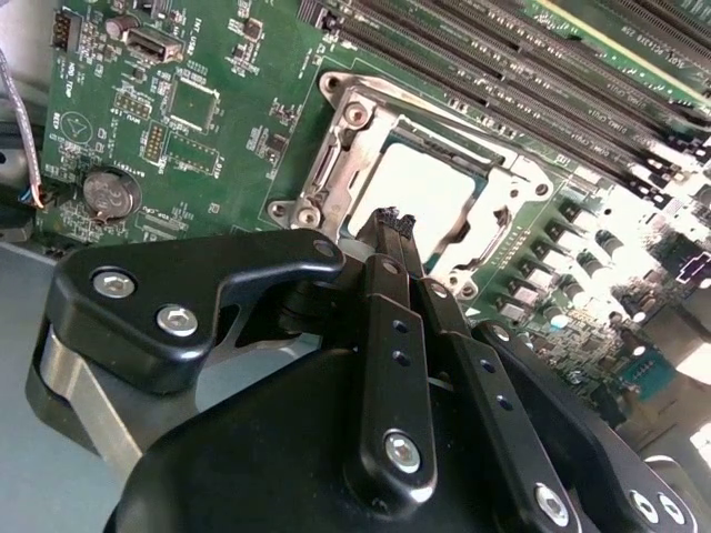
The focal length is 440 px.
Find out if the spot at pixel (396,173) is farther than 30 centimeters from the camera no
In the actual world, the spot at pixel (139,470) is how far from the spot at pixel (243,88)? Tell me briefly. It's about 14.2 centimeters.
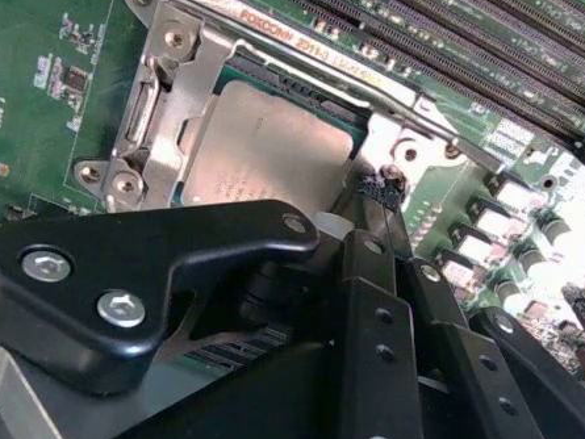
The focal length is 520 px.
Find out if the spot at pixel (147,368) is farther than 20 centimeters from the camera no
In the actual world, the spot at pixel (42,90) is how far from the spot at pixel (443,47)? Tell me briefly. It's about 11.2 centimeters.
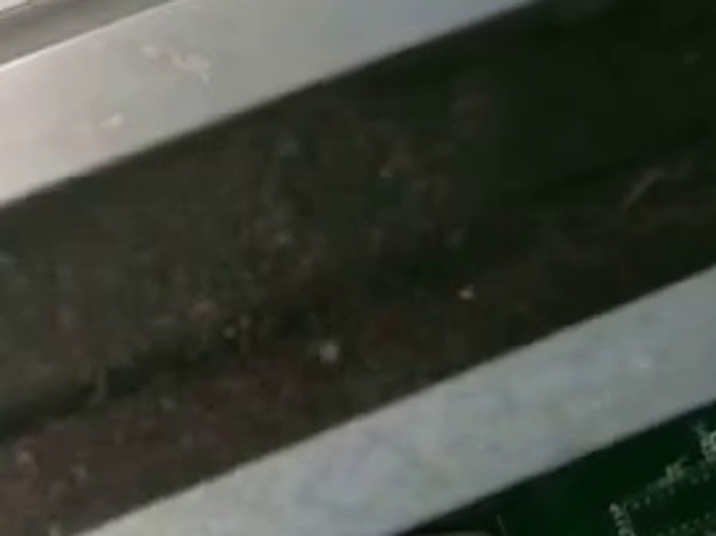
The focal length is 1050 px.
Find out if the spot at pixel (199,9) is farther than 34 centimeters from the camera no
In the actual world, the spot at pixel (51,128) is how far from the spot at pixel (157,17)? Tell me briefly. It's about 3.1 centimeters.
